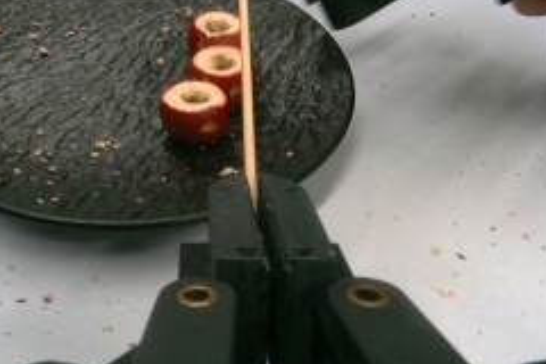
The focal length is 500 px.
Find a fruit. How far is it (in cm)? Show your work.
Location: (194, 105)
Edges: (160, 111), (228, 111)
Size in pixels = 228 − 160 = 68 px
True size ≈ 2.8 cm
Distance from the camera = focal length × true size / size in pixels = 500 × 2.8 / 68 = 20.6 cm
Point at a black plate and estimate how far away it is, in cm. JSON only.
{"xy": [26, 121], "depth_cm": 21.3}
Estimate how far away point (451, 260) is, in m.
0.190
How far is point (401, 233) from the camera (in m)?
0.198
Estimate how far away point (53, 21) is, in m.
0.269
